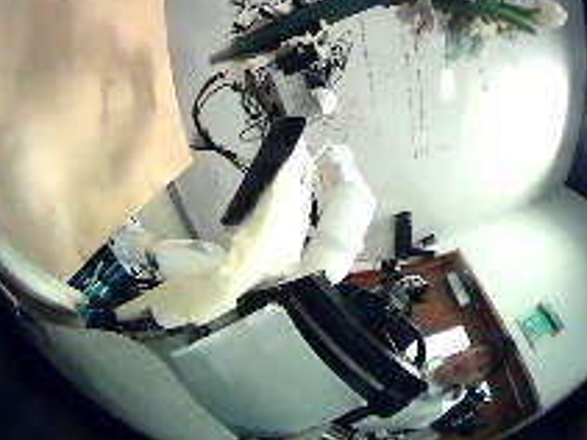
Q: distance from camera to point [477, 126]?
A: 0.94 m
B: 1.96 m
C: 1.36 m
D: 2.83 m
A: A
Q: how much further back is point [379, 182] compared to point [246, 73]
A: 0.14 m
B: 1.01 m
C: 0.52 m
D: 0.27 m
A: B
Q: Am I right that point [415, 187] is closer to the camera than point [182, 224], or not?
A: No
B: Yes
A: B
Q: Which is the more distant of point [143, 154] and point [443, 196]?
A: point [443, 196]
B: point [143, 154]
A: A
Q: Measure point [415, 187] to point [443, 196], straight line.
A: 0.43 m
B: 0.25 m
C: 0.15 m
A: B
